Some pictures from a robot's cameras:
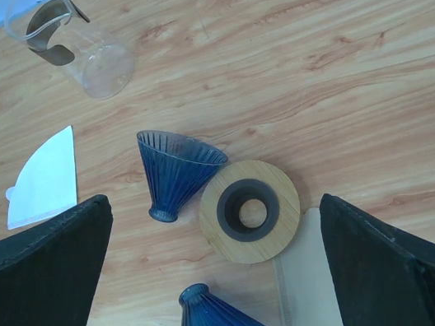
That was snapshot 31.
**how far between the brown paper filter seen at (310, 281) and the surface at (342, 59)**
Estimated: 9.1 inches.

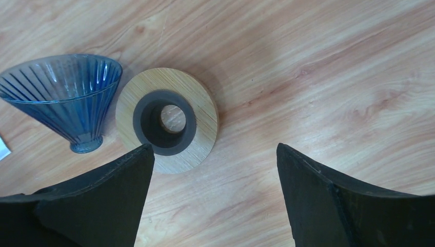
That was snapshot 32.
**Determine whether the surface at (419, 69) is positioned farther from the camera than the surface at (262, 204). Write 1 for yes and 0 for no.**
0

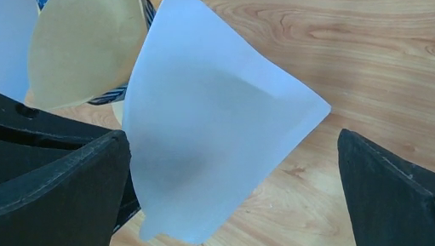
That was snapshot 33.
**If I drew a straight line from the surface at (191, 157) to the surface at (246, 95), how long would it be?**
They're about 1.5 inches apart.

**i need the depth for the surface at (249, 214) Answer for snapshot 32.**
Roughly 9.0 inches from the viewpoint.

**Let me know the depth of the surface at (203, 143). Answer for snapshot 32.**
The surface at (203, 143) sits about 7.8 inches away.

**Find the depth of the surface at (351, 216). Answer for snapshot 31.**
That's 4.5 inches.

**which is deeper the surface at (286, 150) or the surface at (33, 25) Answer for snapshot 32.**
The farther one is the surface at (33, 25).

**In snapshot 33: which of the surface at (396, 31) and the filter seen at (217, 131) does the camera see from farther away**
The surface at (396, 31) is the more distant one.

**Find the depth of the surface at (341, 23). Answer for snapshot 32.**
Maybe 7.0 inches.

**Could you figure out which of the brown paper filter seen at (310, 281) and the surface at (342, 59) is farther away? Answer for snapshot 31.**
The surface at (342, 59) is deeper.

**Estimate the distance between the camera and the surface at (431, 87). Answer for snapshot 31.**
Estimated at 13.3 inches.

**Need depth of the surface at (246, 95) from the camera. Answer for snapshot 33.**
I'd estimate 6.7 inches.

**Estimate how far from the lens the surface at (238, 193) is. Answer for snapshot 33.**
Looks like 7.9 inches.

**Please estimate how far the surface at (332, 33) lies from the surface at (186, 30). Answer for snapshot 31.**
Just about 7.3 inches.

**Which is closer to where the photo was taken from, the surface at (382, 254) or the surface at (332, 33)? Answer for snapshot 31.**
Closer: the surface at (382, 254)

